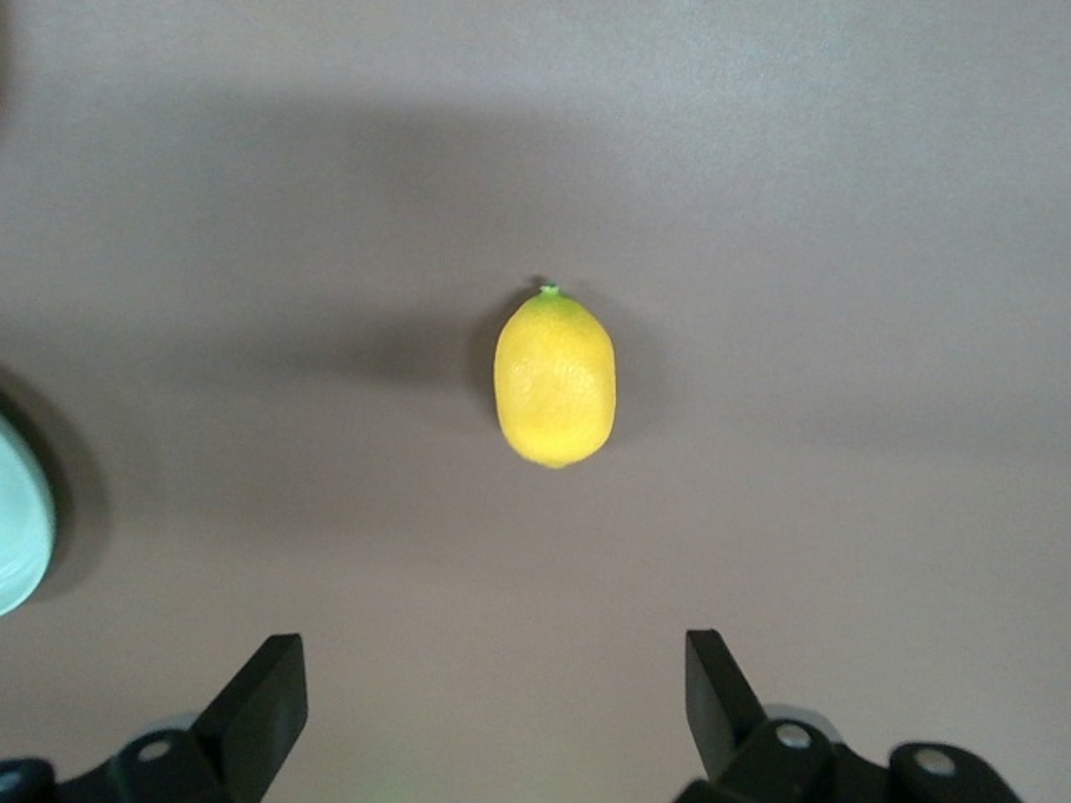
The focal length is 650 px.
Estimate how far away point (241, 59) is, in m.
0.296
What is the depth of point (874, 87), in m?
0.291
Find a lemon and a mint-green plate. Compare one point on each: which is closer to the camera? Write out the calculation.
Lemon: at (553, 377), depth ~ 29.3 cm
Mint-green plate: at (20, 517), depth ~ 39.3 cm
Compare the depths: 29.3 < 39.3
Closer: lemon
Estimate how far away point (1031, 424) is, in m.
0.356
